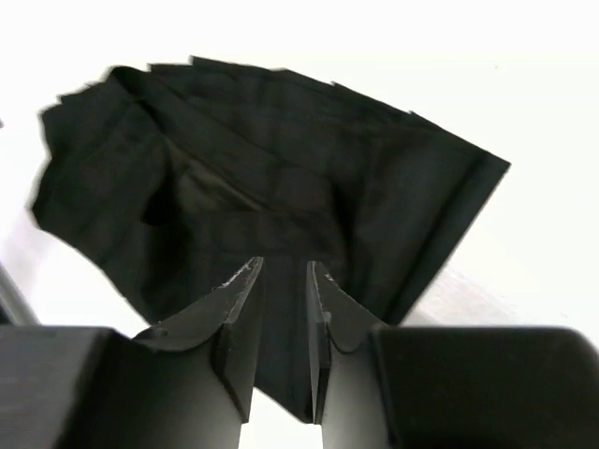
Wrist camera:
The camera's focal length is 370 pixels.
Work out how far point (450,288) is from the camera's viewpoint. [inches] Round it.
Its depth is about 9 in.

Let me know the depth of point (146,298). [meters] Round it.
I'd say 0.32 m.

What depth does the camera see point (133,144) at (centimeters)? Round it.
About 37 cm from the camera.

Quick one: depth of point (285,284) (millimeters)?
It's about 263 mm away.

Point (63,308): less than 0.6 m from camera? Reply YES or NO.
YES

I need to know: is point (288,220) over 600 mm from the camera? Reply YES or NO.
NO

